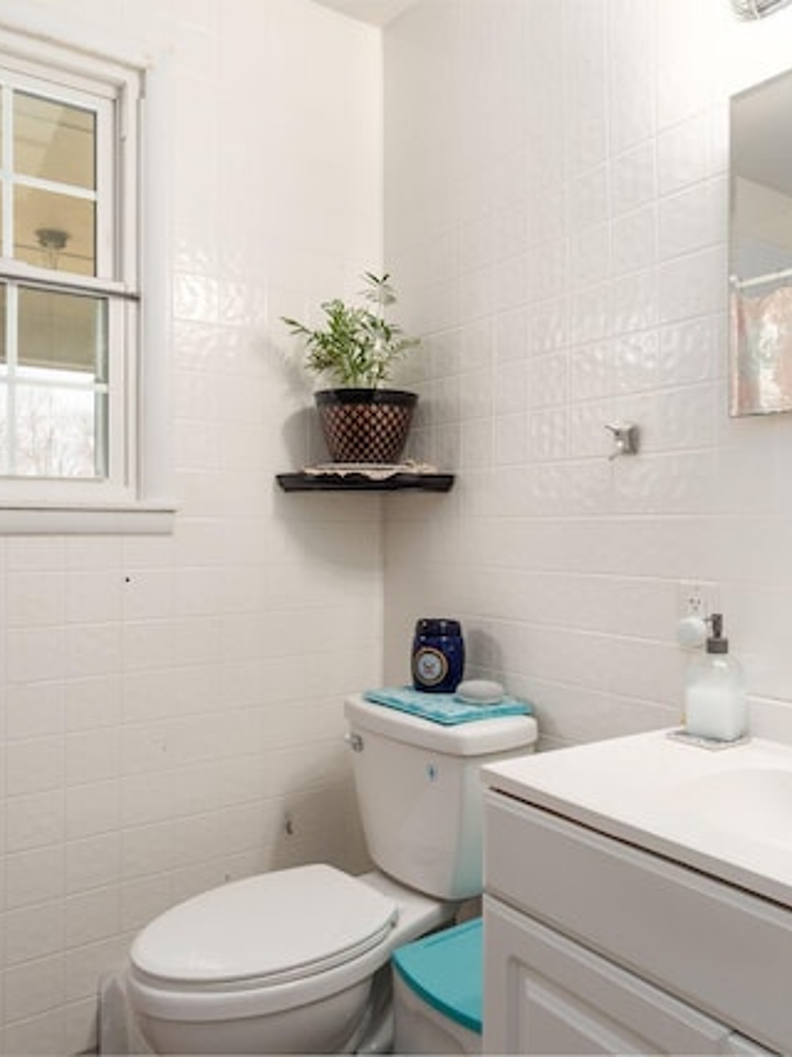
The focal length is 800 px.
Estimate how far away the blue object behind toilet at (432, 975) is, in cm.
138.9
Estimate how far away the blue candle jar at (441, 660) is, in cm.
180.8
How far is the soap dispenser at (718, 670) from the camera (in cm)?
126.8
